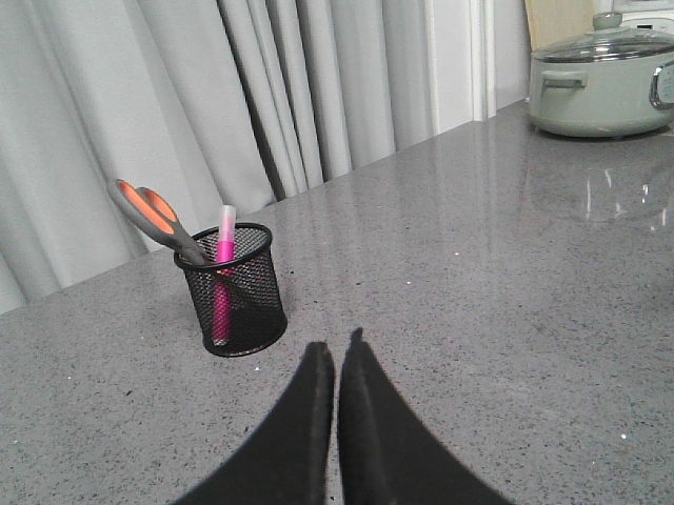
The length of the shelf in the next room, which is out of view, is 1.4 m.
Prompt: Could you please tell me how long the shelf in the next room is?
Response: The shelf in the next room is 1.4 m long.

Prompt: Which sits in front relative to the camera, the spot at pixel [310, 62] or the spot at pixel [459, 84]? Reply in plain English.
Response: It's the spot at pixel [310, 62].

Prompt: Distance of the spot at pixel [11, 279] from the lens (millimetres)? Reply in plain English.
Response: 609 millimetres or so.

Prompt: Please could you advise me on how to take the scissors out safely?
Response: Grip them by the handles and lift them straight up slowly, keeping the blades pointed down and steadying their holder so it doesn't tip.

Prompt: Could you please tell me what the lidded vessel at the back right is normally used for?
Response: It is normally used for cooking food such as soups or stews.

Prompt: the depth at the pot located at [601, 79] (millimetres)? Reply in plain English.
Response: It's 810 millimetres away.

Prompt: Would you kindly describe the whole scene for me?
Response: A speckled grey surface stretches across the view, with a black mesh cup standing on it that holds scissors with grey and orange handles and a pink pen-like item. Pale vertical panels or folds run along the back left, and a light-coloured pot with a glass lid sits at the far right. Dark gripper fingers reach in from the bottom edge.

